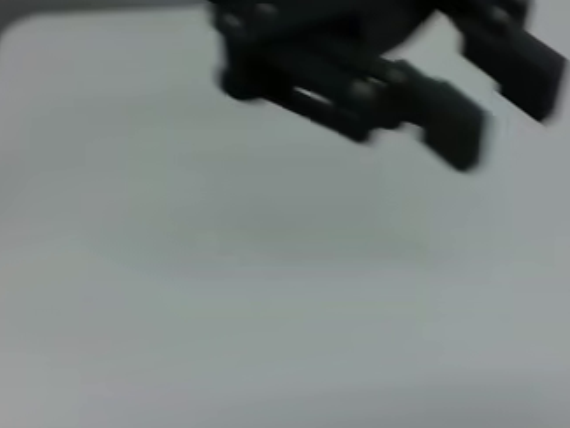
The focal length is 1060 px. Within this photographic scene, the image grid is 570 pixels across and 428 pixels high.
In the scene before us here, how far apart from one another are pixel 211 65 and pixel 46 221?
0.518 ft

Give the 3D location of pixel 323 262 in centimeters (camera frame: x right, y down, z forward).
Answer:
(1.9, 2.4, 52.5)

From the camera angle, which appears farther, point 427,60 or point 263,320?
point 427,60

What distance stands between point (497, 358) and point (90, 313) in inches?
7.51

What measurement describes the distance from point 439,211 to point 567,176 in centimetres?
7.5

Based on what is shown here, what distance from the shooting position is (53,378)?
1.573 feet

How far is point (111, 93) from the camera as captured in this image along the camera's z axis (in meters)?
0.638

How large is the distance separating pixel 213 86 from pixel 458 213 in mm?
179

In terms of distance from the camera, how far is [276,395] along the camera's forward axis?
1.529 ft

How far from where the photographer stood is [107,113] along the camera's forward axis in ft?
2.043

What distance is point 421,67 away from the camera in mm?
643

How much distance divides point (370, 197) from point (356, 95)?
0.852 feet

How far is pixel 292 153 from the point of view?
0.589m

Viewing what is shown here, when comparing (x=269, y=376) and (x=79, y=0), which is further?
(x=79, y=0)

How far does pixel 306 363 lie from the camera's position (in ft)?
1.567

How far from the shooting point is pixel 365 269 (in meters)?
0.520

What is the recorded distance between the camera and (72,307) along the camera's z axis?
0.510 m

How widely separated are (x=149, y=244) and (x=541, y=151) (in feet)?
0.717

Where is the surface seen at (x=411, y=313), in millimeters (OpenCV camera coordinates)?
(59, 47, 498)

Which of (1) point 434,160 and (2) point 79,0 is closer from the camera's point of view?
(1) point 434,160

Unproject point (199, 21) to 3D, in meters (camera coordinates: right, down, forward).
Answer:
(-0.056, -0.125, 0.693)
